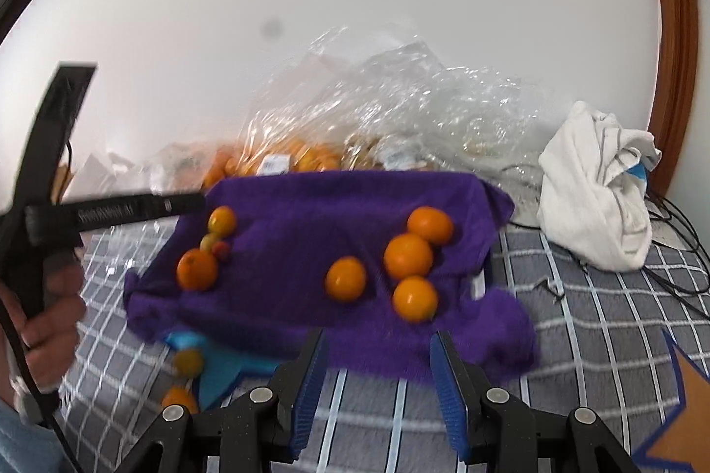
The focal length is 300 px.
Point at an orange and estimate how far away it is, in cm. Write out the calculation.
Position in the image: (407, 256)
Edges: (383, 259), (432, 251)
Apparent size = sqrt((432 - 383)^2 + (259 - 251)^2) = 50 px
Real size ≈ 3.9 cm
Depth = focal length * real size / apparent size = 300 * 3.9 / 50 = 23.4 cm
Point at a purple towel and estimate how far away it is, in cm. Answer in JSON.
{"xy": [298, 223], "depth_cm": 32.4}
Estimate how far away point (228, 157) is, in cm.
43.5
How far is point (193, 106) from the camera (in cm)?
43.1
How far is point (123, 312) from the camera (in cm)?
25.2
